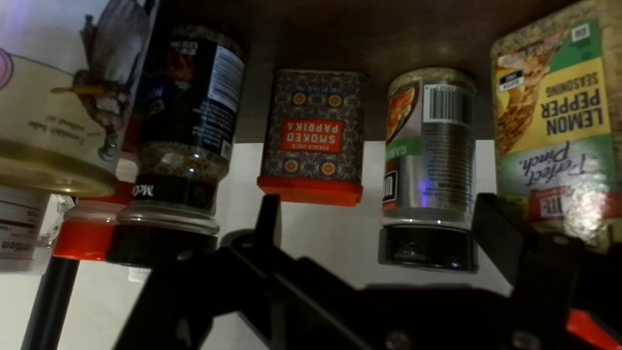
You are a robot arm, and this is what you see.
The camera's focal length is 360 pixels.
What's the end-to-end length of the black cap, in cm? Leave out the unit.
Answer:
5.4
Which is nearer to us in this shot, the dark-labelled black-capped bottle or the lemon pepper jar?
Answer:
lemon pepper jar
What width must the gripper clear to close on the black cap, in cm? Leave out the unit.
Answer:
2.3
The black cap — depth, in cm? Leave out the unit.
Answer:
19.6
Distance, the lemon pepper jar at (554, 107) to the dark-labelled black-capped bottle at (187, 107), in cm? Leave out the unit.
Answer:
17.4
